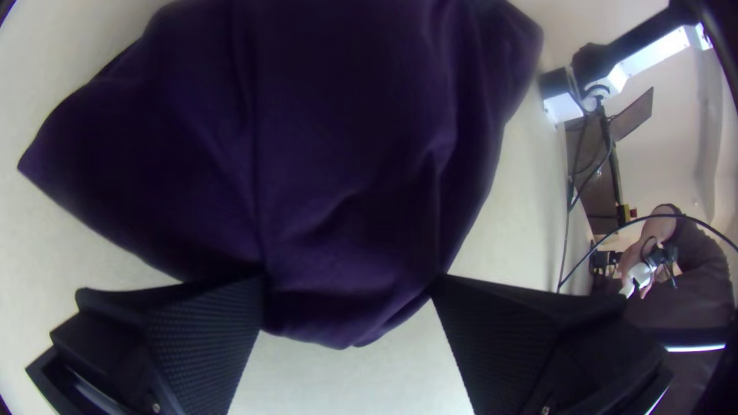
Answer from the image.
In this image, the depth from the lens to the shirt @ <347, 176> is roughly 4.0 inches.
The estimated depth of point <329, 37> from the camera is 3.8 inches.
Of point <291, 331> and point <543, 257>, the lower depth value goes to point <291, 331>.
